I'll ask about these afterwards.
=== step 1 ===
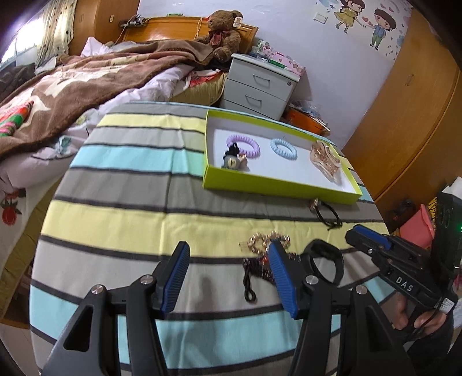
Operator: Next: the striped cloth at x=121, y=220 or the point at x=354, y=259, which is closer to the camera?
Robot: the striped cloth at x=121, y=220
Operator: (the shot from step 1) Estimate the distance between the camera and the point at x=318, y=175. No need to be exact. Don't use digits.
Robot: thirty centimetres
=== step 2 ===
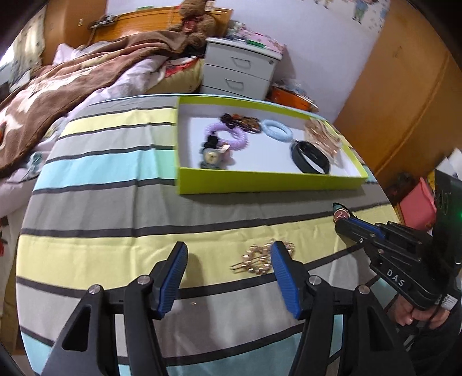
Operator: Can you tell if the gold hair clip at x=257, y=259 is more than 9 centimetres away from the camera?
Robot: yes
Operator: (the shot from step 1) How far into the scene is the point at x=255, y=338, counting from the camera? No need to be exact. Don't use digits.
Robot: twelve centimetres
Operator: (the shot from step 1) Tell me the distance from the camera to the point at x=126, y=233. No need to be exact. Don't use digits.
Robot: fifteen centimetres
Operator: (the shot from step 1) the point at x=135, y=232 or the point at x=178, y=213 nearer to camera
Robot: the point at x=135, y=232
